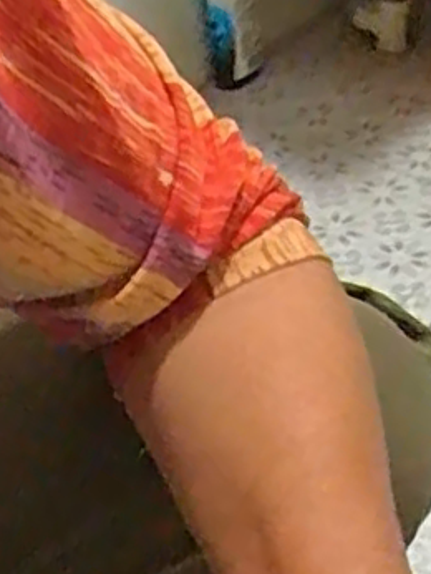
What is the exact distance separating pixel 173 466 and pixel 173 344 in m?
0.040

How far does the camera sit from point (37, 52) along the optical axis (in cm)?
25.1

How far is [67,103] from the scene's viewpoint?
265 millimetres

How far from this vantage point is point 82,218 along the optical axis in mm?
285

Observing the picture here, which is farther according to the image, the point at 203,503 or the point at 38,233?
the point at 203,503

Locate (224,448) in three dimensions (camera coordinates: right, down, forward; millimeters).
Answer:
(3, 50, 303)

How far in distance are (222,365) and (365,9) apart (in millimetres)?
1484

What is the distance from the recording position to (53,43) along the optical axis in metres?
0.254

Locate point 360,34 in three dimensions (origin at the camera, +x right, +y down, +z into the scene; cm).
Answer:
(26.7, -46.6, 171.9)

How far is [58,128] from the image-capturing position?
0.267 metres

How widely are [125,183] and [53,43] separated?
0.051m

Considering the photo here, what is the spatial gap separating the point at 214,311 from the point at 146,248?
35 millimetres

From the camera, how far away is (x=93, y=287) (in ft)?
0.994

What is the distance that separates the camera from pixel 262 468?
289 millimetres

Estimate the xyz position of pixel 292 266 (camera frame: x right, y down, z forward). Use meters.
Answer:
(0.026, -0.007, 0.325)

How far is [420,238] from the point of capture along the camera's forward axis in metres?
1.238

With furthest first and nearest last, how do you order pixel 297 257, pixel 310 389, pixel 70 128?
pixel 297 257 > pixel 310 389 > pixel 70 128

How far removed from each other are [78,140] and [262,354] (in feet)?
0.294

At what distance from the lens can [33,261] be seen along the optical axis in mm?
280

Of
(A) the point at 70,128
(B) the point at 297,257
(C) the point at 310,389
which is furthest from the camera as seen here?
(B) the point at 297,257

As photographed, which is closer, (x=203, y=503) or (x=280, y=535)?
(x=280, y=535)

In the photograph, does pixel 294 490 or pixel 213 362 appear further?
pixel 213 362
